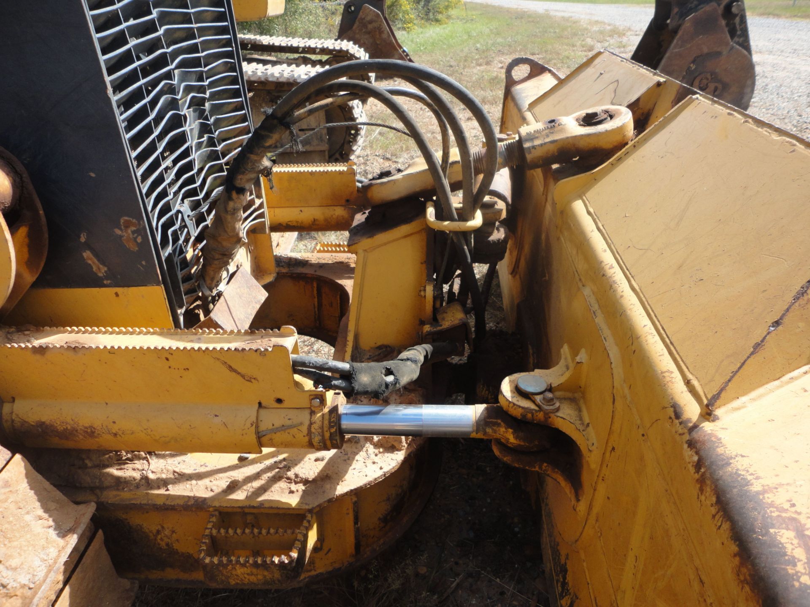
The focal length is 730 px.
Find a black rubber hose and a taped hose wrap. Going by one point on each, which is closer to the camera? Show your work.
Black rubber hose: at (436, 181), depth ≈ 214.9 cm
Taped hose wrap: at (373, 371), depth ≈ 190.7 cm
Depths: 190.7 < 214.9
Answer: taped hose wrap
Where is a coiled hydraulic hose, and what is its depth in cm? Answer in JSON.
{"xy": [334, 86], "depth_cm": 204.6}
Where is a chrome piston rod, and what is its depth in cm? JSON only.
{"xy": [410, 419], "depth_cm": 190.6}
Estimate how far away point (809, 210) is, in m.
1.475
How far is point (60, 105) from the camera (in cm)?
184.2
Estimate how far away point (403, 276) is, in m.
2.540
